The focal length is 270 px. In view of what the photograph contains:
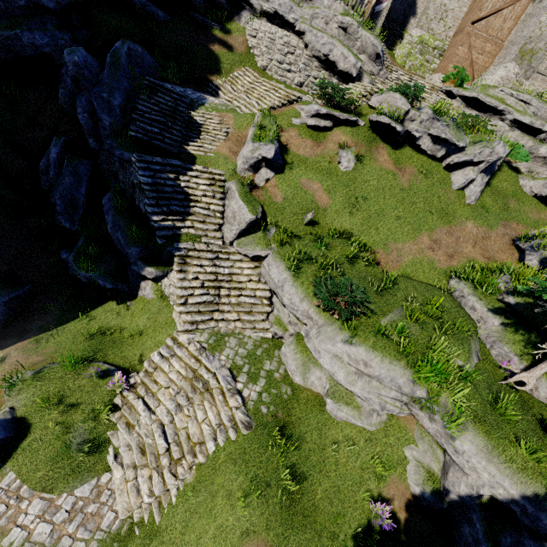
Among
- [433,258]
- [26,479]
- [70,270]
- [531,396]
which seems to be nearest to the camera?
[26,479]

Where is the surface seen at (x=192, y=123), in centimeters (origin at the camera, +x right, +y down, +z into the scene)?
(-426, -791, 1443)

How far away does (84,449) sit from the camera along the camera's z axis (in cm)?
775

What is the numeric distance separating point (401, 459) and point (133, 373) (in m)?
8.83

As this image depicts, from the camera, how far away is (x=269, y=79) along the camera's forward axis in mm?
18688

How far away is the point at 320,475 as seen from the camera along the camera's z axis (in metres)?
7.64

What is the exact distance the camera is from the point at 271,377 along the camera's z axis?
965 centimetres

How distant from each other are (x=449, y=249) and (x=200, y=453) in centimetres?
1406

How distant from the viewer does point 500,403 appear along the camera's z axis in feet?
23.2

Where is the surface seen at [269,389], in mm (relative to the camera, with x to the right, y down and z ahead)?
(-130, 3917, 9250)

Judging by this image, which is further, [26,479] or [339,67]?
[339,67]

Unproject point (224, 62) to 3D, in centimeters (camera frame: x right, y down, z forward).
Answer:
(-322, -1379, 1791)

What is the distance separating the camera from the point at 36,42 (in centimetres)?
1288

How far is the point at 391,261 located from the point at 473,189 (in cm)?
704

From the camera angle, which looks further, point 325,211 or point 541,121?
point 541,121

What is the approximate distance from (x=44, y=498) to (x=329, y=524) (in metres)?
7.30

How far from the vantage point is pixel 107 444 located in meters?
8.18

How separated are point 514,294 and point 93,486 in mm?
15766

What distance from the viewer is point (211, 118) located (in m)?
14.6

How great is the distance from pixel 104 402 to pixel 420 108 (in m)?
19.7

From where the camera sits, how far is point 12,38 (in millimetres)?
12531

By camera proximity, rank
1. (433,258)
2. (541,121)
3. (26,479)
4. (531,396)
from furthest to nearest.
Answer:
(541,121) → (433,258) → (531,396) → (26,479)

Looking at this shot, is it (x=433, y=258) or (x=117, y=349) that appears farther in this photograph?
(x=433, y=258)
